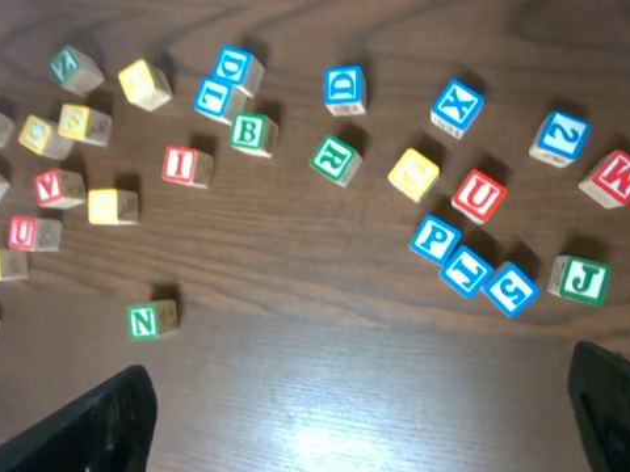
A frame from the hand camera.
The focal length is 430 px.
Of the spot at pixel <567, 451> and the spot at pixel <40, 378>, the one farther from the camera is the spot at pixel <40, 378>.
The distance separating the spot at pixel <70, 167> and the spot at pixel <567, 451> is roughly 52.5 cm.
Of the spot at pixel <511, 43> and the spot at pixel <264, 29>, the one farther from the camera is the spot at pixel <264, 29>.
